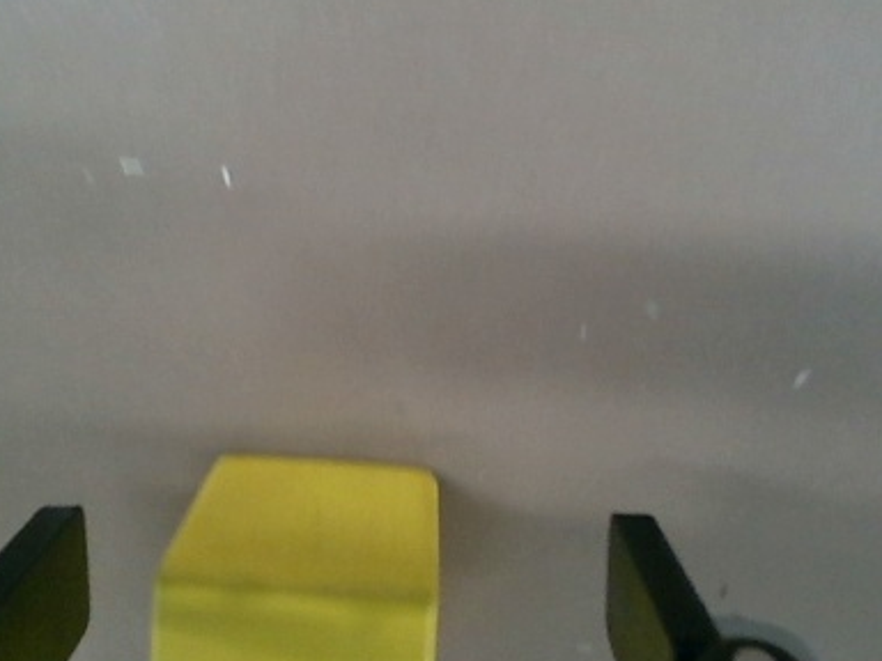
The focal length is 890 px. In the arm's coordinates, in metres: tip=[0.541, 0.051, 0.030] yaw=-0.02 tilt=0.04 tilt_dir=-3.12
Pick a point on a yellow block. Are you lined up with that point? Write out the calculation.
Yellow block: pixel (299, 577)
Going straight down, the gripper lands at: (364, 494)
Offset right in the picture ≈ -0.010 m
Offset up in the picture ≈ -0.005 m
Picture right, in the arm's axes = (cos(yaw), sin(yaw)) = (cos(-0.02), sin(-0.02)) = (1.000, -0.020)
Picture up, in the arm's axes = (-sin(yaw), cos(yaw)) = (0.020, 1.000)
Move = offset right × picture right + offset up × picture up = -0.010 × (1.000, -0.020) + (-0.005) × (0.020, 1.000) = (-0.010, -0.005) m
New position = tip + move = (0.541, 0.051) + (-0.010, -0.005) = (0.531, 0.046) m
Distance to move = √((-0.010)² + (-0.005)²) = 0.011 m
Lined up (within 0.02 m)? 0.011 < 0.02, so yes
